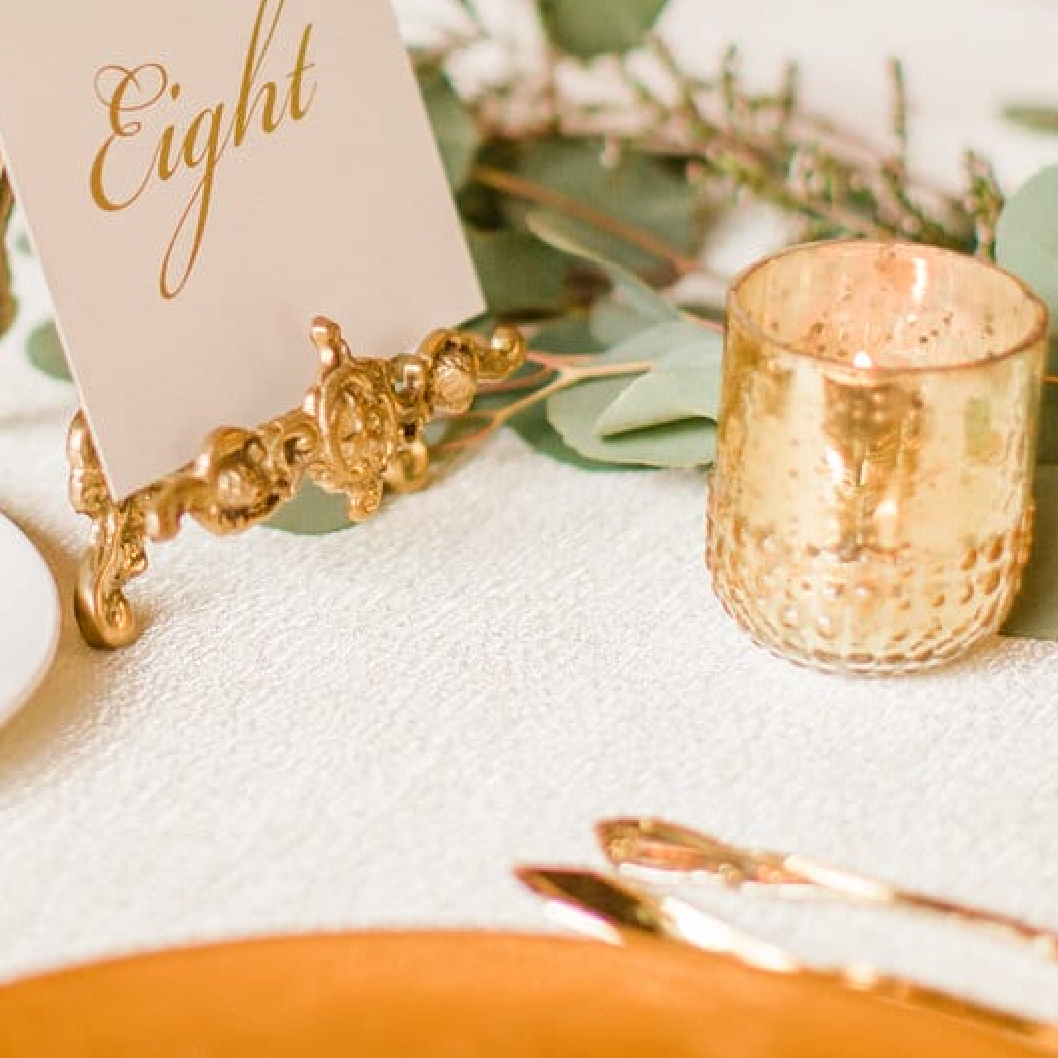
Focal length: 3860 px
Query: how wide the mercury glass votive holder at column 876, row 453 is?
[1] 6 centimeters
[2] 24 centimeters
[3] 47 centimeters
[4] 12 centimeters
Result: 1
